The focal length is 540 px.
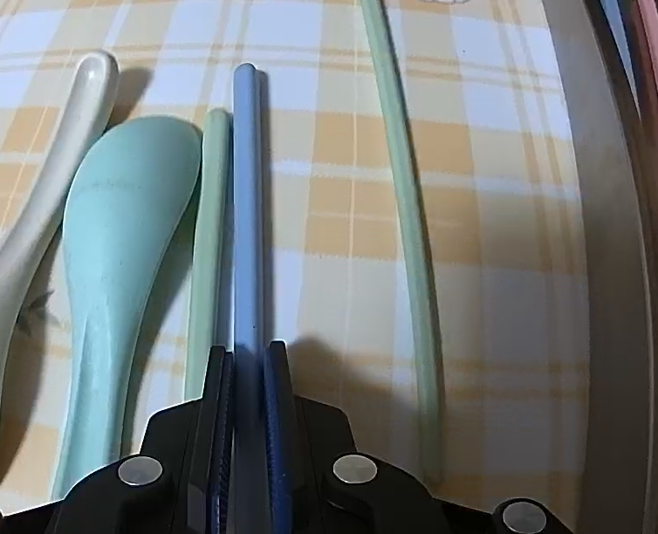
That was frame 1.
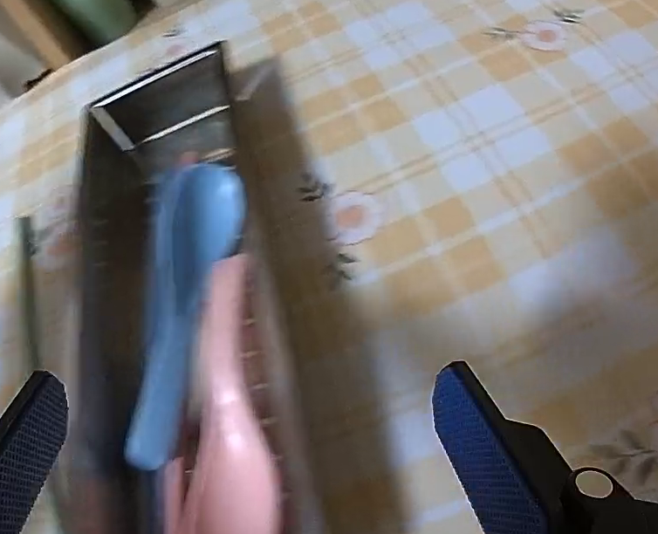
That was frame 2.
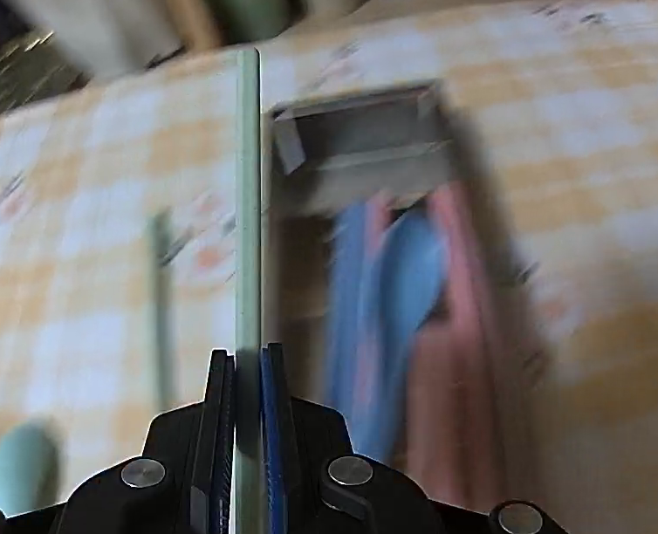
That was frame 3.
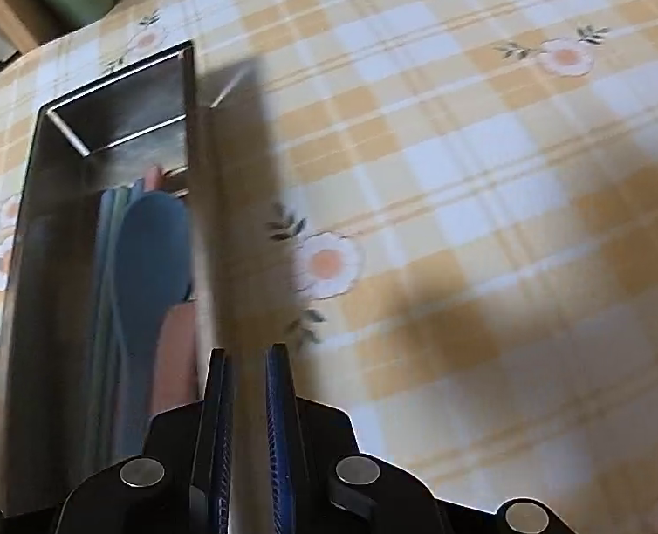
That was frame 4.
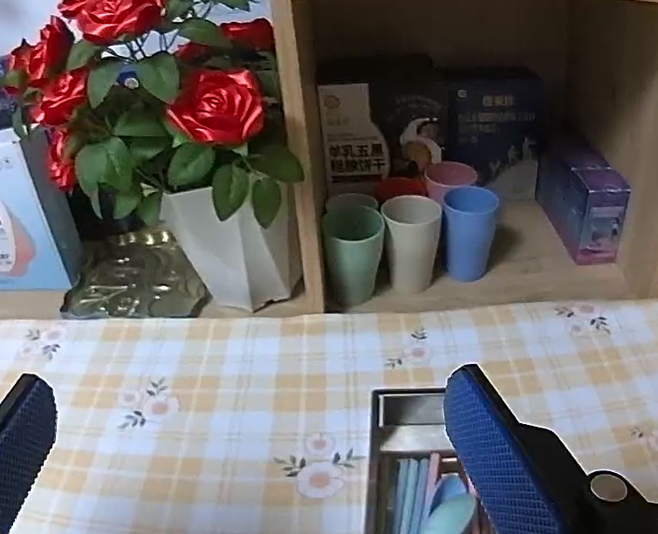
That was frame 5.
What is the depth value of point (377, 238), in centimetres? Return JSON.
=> {"result_cm": 58.4}
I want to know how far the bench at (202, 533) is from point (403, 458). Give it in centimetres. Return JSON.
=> {"result_cm": 17.5}
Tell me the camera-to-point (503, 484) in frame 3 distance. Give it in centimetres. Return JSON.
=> {"result_cm": 18.7}
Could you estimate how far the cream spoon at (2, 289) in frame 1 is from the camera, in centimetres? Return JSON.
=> {"result_cm": 12.3}
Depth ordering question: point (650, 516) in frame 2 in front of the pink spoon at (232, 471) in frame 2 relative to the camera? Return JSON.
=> {"result": true}
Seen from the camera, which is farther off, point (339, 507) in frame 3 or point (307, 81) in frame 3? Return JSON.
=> {"result": "point (307, 81) in frame 3"}
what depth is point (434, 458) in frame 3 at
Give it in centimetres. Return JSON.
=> {"result_cm": 18.5}
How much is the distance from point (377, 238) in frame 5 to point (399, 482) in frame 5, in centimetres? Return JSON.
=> {"result_cm": 26.8}
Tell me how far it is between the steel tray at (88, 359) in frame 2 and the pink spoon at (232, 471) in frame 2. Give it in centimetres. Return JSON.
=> {"result_cm": 7.9}
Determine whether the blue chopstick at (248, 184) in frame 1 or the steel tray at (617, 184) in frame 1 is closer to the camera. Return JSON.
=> {"result": "steel tray"}
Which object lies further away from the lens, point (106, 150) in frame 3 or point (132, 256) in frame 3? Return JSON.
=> {"result": "point (106, 150) in frame 3"}
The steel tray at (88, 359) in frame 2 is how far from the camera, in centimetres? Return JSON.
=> {"result_cm": 21.0}
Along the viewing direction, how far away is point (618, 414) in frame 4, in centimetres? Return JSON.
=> {"result_cm": 16.6}
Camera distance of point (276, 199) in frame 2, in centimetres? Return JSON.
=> {"result_cm": 27.0}
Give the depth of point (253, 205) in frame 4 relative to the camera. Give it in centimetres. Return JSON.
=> {"result_cm": 24.1}
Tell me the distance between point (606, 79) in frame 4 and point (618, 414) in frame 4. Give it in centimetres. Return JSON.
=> {"result_cm": 16.2}
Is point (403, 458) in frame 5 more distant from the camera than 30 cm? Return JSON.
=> {"result": true}
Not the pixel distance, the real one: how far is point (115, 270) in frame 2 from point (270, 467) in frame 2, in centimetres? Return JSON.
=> {"result_cm": 13.4}
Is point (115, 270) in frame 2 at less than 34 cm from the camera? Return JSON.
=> {"result": true}
